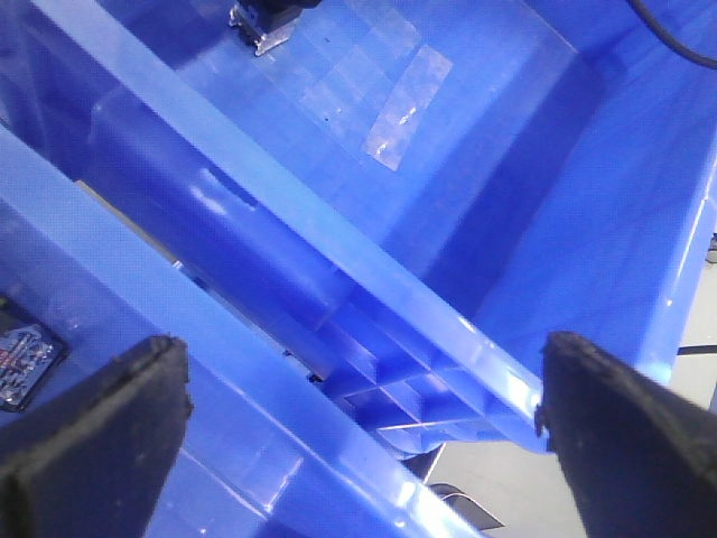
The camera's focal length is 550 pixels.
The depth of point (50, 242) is 14 cm.
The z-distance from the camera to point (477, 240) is 39 cm.
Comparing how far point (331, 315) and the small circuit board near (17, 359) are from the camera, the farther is the small circuit board near (17, 359).
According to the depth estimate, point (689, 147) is 30 cm from the camera.
